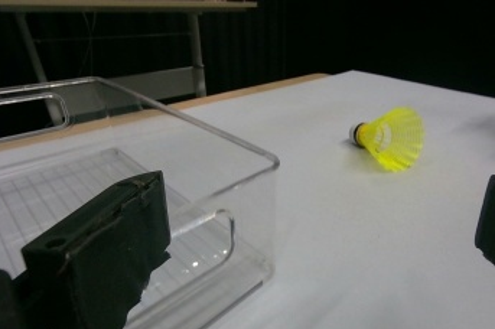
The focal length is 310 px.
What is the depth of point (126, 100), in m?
0.278
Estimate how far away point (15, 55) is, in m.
1.380
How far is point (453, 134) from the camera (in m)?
0.411
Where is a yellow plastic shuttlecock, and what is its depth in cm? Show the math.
Location: (391, 136)
Edge pixels: (381, 116), (403, 169)
Apparent size = √((403 - 381)² + (169 - 116)²) = 57 px
Physical size ≈ 6.0 cm
Depth = focal length × physical size / apparent size = 310 × 6.0 / 57 = 32.6 cm
